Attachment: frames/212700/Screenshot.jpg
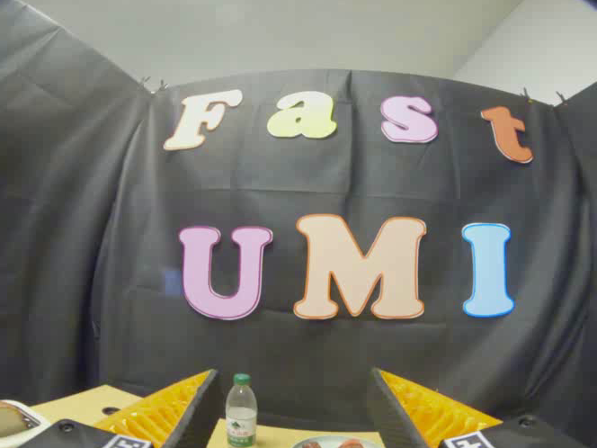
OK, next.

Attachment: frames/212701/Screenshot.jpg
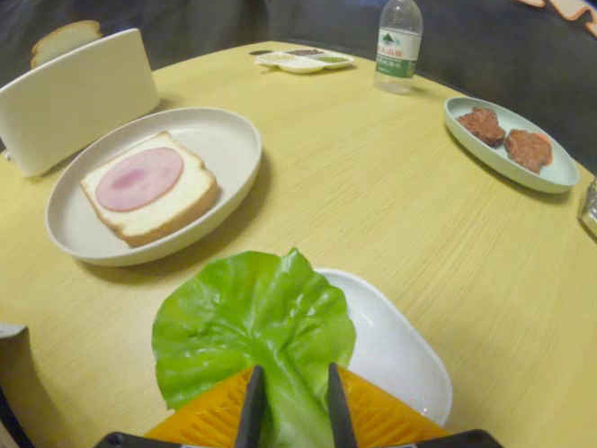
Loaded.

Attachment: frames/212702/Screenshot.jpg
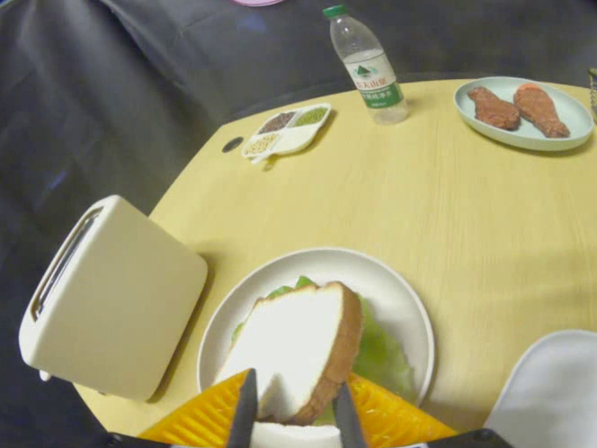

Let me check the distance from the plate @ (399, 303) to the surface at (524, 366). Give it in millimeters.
121
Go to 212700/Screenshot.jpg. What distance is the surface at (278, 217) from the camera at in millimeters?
883
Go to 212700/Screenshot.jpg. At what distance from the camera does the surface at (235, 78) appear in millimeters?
1154
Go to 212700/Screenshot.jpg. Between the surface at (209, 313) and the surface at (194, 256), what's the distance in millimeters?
206
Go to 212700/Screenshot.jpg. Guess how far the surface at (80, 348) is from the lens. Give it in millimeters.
736
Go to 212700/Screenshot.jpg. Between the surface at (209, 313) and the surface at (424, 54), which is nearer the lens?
surface at (209, 313)
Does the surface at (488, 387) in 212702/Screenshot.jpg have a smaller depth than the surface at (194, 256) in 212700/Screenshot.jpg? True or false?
true
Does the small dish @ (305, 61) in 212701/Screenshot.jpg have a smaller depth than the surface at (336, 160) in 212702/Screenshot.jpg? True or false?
false
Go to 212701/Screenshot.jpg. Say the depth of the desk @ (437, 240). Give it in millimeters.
217
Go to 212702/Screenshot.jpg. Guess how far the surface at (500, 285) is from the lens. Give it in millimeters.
196
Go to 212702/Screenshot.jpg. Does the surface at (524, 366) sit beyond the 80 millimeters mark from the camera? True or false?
true
